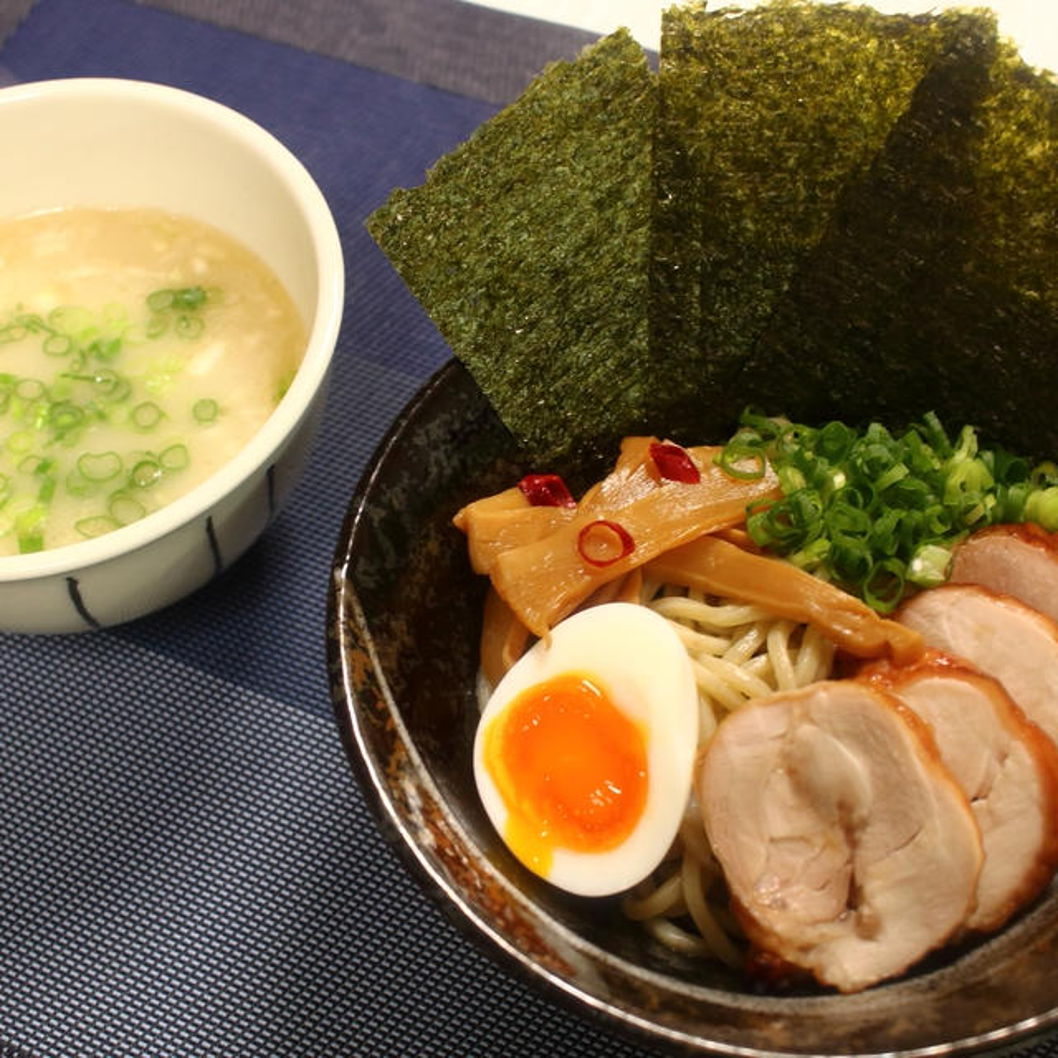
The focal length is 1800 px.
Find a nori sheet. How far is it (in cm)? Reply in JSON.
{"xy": [546, 252], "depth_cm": 36.9}
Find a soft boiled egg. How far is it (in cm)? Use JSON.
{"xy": [590, 748], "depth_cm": 34.6}
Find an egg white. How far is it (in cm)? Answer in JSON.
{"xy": [633, 691], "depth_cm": 34.8}
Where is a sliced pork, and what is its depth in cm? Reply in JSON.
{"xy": [838, 832], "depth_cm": 33.2}
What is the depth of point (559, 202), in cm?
36.8
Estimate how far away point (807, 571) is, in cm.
37.1
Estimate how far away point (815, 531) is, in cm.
36.6
